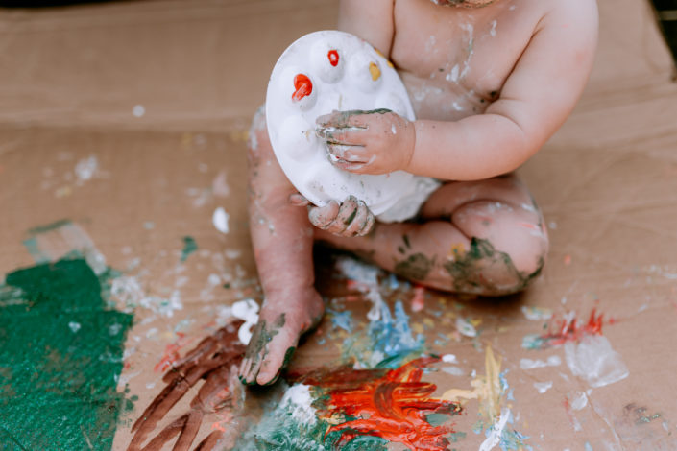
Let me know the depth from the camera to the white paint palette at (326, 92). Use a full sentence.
From the viewpoint of this photo, the white paint palette at (326, 92) is 107.3 cm away.
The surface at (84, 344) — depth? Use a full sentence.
The depth of the surface at (84, 344) is 116.4 cm.
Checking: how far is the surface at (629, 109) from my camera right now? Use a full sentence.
The depth of the surface at (629, 109) is 150.0 cm.
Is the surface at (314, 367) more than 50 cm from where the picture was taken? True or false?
True.
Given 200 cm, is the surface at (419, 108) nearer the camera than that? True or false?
True.
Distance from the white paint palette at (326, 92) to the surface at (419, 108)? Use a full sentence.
The straight-line distance between the surface at (419, 108) and the white paint palette at (326, 92) is 16.5 cm.
